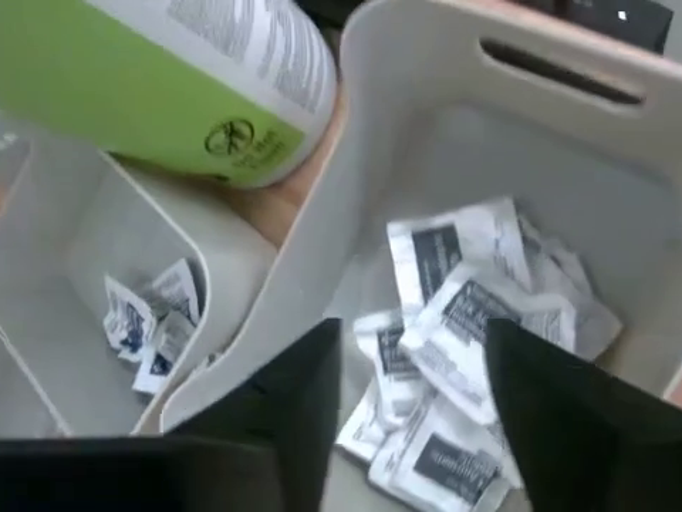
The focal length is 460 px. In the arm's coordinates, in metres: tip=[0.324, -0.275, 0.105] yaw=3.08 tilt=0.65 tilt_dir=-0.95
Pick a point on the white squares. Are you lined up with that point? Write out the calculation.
White squares: pixel (473, 334)
Spot straight below the gripper: (505, 324)
Gap right in the picture ≈ -0.009 m
Gap up in the picture ≈ -0.004 m
Picture right, in the arm's axes = (cos(yaw), sin(yaw)) = (cos(3.08), sin(3.08)) = (-0.998, 0.062)
Picture up, in the arm's axes = (-sin(yaw), cos(yaw)) = (-0.062, -0.998)
Move = gap right × picture right + gap up × picture up = -0.009 × (-0.998, 0.062) + (-0.004) × (-0.062, -0.998) = (0.009, 0.003) m
Target = tip + move = (0.324, -0.275) + (0.009, 0.003) = (0.333, -0.272) m
Distance to move = √(0.009² + 0.003²) = 0.009 m
Lined up (within 0.02 m)? 0.009 < 0.02, so yes
